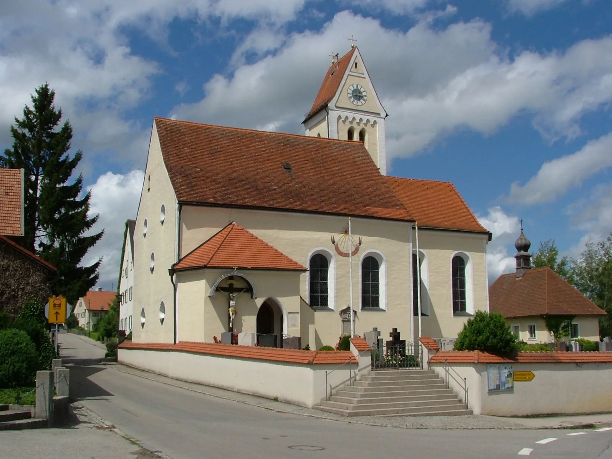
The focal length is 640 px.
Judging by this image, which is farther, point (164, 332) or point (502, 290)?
point (502, 290)

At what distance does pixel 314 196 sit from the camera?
29.3 m

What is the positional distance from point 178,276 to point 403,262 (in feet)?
35.4

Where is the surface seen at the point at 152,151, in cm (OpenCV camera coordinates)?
(-729, -370, 3041)

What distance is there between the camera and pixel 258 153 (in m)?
30.6

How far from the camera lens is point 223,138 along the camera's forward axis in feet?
100

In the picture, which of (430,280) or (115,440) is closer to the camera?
(115,440)

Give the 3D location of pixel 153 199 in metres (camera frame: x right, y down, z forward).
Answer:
(-7.20, -1.41, 30.25)

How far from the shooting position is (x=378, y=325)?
29.2m

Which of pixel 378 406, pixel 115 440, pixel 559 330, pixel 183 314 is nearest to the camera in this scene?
pixel 115 440

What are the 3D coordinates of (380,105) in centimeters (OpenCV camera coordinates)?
(479, -793, 4109)

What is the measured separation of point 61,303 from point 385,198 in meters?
17.2

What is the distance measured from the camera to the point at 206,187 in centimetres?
2723

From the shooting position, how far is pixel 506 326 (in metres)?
17.9

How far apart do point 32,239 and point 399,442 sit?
91.8ft

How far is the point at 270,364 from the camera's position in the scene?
1806 cm

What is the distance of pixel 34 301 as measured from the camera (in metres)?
21.8

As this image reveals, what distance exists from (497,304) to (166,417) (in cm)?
3783

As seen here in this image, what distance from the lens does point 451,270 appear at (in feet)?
109

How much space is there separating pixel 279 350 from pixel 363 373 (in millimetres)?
2420

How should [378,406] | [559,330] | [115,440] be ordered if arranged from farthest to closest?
[559,330], [378,406], [115,440]

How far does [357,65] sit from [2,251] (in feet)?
87.8

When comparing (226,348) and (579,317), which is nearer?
(226,348)
